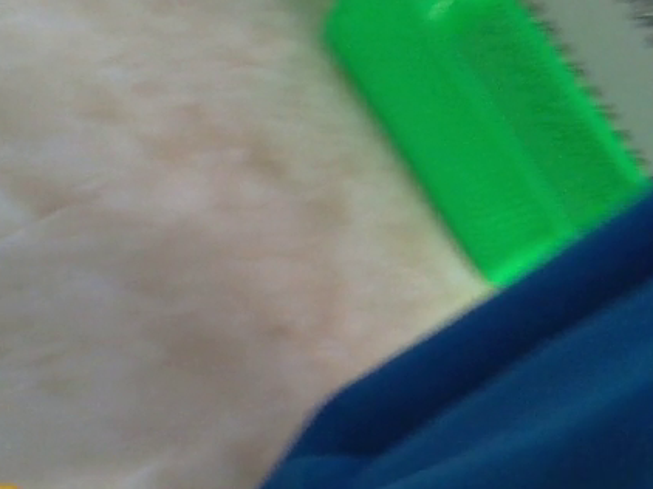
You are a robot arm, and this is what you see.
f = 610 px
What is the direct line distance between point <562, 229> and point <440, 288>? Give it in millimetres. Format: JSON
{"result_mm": 100}

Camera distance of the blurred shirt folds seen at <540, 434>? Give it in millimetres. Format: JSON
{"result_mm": 125}

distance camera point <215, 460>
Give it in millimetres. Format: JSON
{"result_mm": 282}

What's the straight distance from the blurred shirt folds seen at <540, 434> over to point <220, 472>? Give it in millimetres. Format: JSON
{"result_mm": 194}

